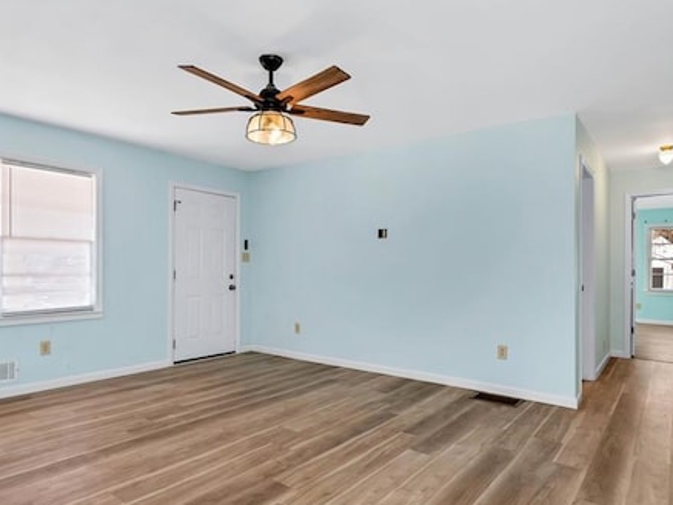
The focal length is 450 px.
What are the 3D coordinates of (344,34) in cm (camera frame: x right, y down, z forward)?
(4, -122, 254)

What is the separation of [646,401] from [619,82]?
9.20ft

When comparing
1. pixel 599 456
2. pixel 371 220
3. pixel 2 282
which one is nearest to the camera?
pixel 599 456

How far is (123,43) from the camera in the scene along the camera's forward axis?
2622 millimetres

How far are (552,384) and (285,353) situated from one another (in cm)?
318

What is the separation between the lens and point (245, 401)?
3906mm

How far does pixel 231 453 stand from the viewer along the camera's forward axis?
2806 mm

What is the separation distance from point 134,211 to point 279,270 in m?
1.94

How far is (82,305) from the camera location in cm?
443

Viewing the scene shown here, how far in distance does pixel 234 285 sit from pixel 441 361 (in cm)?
294

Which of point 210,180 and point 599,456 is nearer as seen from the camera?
point 599,456

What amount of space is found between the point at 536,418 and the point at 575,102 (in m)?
2.51

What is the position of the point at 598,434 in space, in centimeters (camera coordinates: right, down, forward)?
(187, 131, 325)

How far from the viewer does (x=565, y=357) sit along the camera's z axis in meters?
3.85

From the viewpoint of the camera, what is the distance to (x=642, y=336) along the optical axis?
7.95 m

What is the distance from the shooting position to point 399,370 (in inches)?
190

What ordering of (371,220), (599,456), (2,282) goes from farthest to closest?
(371,220), (2,282), (599,456)

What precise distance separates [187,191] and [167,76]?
253 cm

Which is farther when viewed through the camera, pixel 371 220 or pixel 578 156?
pixel 371 220

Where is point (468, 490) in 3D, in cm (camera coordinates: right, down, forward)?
(71, 128, 240)

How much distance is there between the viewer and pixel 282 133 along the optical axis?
2.81 meters

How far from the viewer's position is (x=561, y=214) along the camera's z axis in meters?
3.92

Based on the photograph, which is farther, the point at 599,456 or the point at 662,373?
the point at 662,373
